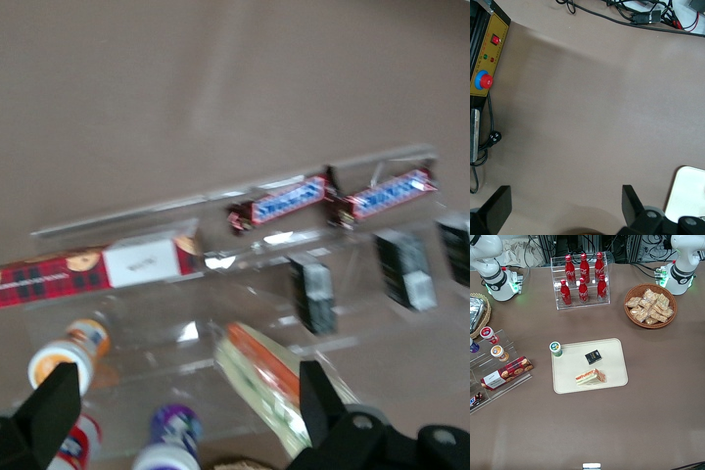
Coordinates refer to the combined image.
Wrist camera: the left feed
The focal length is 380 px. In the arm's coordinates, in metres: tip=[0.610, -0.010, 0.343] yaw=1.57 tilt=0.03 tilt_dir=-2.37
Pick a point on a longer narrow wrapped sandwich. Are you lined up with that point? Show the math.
Longer narrow wrapped sandwich: pixel (266, 383)
Where the gripper would land: (216, 246)
Gap right in the image ≈ 0.047 m
Gap up in the image ≈ -0.092 m
Image right, in the arm's axes = (cos(yaw), sin(yaw)) = (cos(1.57), sin(1.57)) = (0.001, 1.000)
Image up, in the arm's axes = (-sin(yaw), cos(yaw)) = (-1.000, 0.001)
Move = gap right · image right + gap up · image up = 0.047 · (0.001, 1.000) + (-0.092) · (-1.000, 0.001) = (0.092, 0.047) m
Goal = tip + move = (0.610, -0.010) + (0.092, 0.047) = (0.702, 0.037) m
Length of the move = √(0.092² + 0.047²) = 0.103 m
Lined up (within 0.02 m)? 0.103 ≥ 0.02, so no
